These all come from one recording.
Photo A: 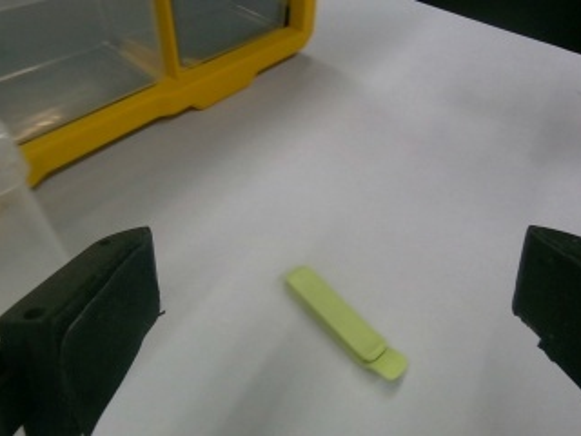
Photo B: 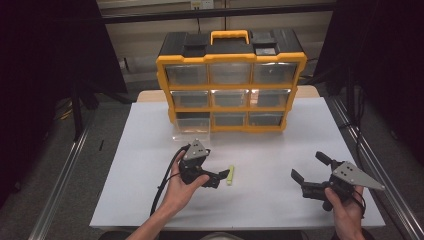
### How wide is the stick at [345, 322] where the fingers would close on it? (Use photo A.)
1.5 centimetres wide.

